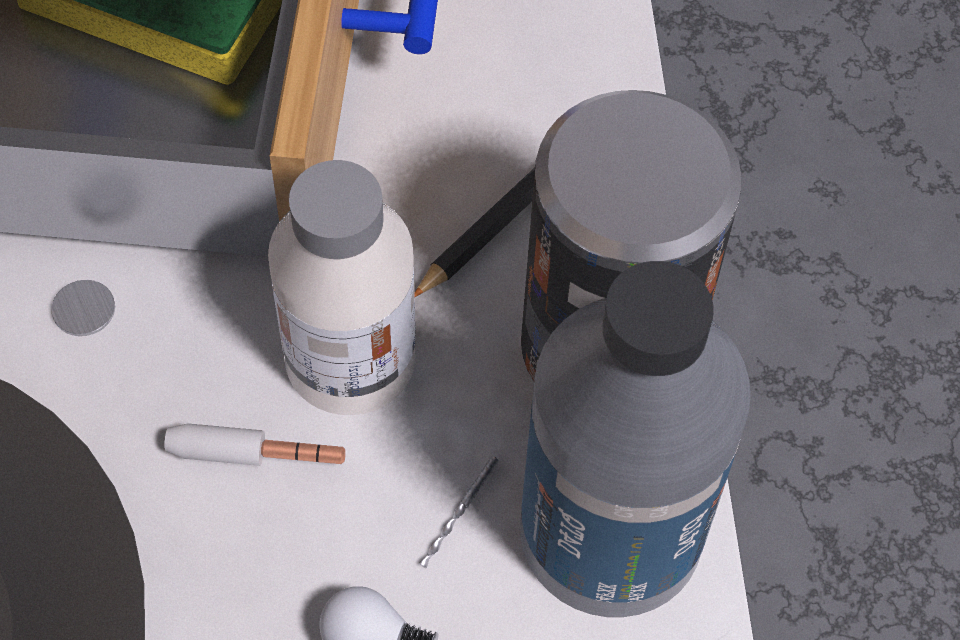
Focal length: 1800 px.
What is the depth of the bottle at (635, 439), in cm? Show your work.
Actual size ≈ 6.4 cm
Endpoints: (532, 405), (729, 471)
Apparent size = √((729 − 532)² + (471 − 405)²) = 208 px
Distance from the camera = focal length × actual size / apparent size = 1800 × 6.4 / 208 = 55.4 cm
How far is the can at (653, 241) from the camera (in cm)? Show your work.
Actual size ≈ 6.3 cm
Endpoints: (530, 231), (726, 247)
Apparent size = √((726 − 530)² + (247 − 231)²) = 197 px
Distance from the camera = focal length × actual size / apparent size = 1800 × 6.3 / 197 = 57.6 cm
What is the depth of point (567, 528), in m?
0.575
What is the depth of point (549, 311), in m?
0.612
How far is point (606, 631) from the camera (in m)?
0.624
